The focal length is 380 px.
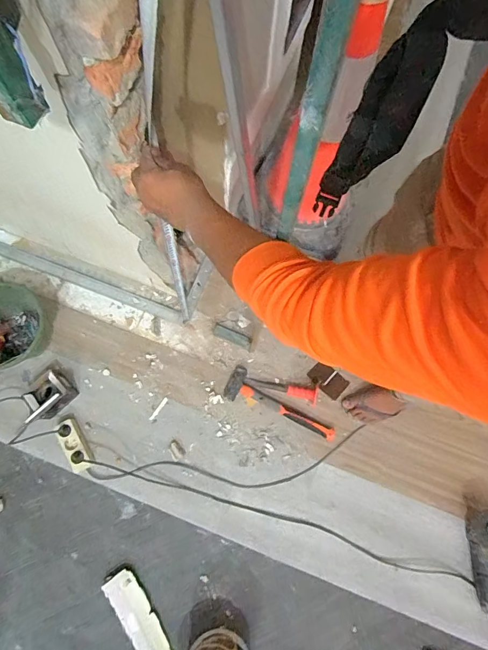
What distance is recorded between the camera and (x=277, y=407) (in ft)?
3.847

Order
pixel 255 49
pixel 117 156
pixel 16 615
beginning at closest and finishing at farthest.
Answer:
pixel 117 156, pixel 255 49, pixel 16 615

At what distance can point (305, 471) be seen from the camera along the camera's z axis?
113.6 centimetres

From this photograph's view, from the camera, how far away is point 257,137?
45.82 inches

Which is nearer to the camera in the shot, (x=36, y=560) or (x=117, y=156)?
(x=117, y=156)

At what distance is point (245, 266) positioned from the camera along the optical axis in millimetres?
395

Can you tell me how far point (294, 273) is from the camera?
0.359 m

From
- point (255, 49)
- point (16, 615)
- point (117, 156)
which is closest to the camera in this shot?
point (117, 156)

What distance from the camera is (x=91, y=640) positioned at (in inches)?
39.20

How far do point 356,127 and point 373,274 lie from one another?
0.647ft

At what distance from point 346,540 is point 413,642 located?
306mm

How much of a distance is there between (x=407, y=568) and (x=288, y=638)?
380 millimetres

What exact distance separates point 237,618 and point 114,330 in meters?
0.901

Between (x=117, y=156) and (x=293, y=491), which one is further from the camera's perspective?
(x=293, y=491)

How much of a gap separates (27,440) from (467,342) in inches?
46.47

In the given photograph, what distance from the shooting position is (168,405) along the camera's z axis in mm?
1167

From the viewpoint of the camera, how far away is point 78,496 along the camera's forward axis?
108.7 cm

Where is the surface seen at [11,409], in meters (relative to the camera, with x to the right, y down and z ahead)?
(-0.673, 0.245, 1.093)

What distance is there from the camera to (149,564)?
3.451ft

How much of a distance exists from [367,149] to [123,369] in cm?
99.4

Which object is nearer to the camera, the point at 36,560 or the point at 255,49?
the point at 255,49

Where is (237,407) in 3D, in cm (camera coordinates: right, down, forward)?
(-2.1, 25.8, 117.2)

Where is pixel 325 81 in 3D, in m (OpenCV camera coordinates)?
(0.050, -0.149, 0.231)
